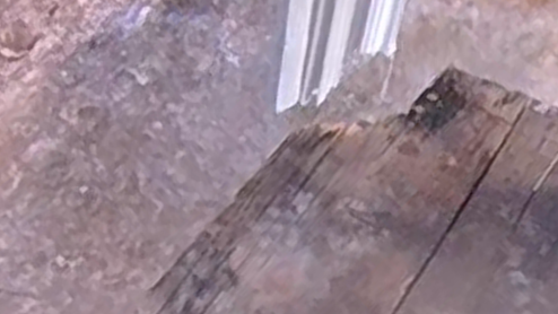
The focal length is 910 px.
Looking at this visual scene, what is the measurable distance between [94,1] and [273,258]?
1151mm

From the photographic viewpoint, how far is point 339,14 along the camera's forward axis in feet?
4.783

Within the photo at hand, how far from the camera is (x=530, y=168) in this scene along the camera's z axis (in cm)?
89.9

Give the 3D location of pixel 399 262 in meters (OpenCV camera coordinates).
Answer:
(0.107, 0.094, 0.808)

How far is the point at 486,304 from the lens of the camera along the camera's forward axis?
0.777 metres

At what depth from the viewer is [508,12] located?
6.331 feet

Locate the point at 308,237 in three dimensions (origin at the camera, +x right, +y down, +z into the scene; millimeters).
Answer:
(27, 73, 819)

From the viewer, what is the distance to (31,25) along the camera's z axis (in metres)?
1.766

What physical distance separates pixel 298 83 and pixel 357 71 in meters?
0.214

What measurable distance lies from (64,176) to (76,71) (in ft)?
0.791

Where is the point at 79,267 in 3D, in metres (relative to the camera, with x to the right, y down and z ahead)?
(-0.315, 0.174, 1.426)

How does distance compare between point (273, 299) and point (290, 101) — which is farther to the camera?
point (290, 101)

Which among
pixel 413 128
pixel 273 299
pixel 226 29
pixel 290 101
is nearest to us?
pixel 273 299

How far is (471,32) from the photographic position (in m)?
1.881

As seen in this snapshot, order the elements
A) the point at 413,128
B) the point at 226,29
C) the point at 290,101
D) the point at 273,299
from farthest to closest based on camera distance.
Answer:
the point at 226,29 > the point at 290,101 > the point at 413,128 > the point at 273,299

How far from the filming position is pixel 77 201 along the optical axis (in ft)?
4.956

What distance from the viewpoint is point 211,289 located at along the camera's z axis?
0.772m

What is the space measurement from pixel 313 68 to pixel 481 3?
0.587 m

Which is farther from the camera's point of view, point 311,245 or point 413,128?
point 413,128

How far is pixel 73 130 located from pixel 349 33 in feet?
1.681

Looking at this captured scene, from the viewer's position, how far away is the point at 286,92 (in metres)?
1.529

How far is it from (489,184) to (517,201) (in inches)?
1.23

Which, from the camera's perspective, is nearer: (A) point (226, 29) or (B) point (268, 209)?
(B) point (268, 209)
